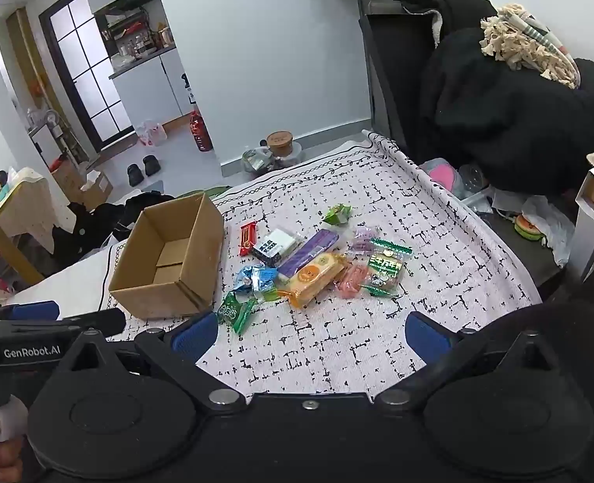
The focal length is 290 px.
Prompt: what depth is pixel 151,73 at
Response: 1.979 meters

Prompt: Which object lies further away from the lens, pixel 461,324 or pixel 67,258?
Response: pixel 67,258

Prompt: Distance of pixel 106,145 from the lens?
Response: 2.682 meters

